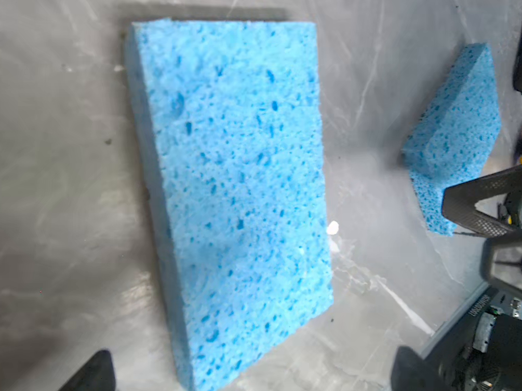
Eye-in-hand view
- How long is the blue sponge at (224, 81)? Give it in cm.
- The span of the blue sponge at (224, 81) along its longest direction is 12.0 centimetres.
